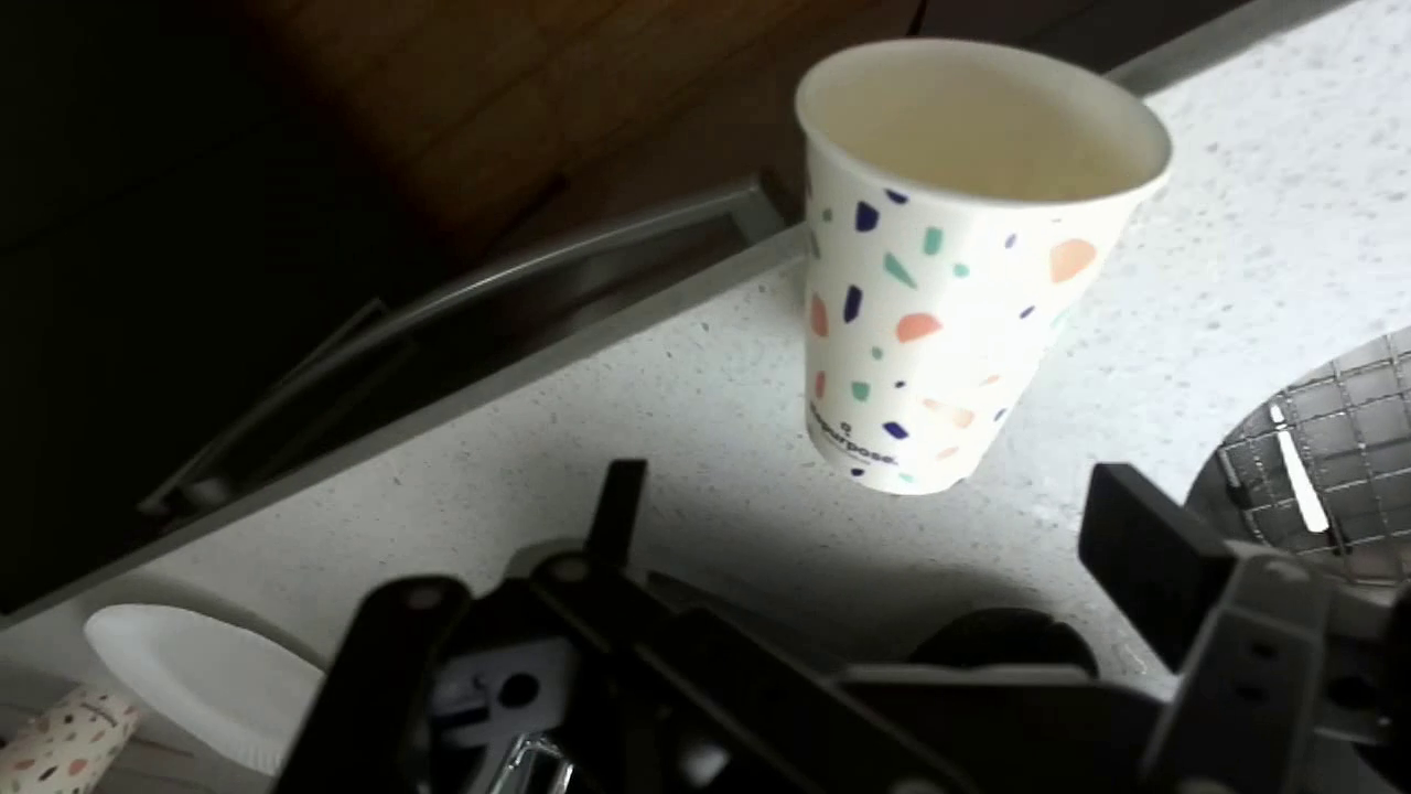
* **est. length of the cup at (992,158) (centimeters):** 10.9
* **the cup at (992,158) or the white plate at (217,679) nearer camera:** cup
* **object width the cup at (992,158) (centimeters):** 7.3
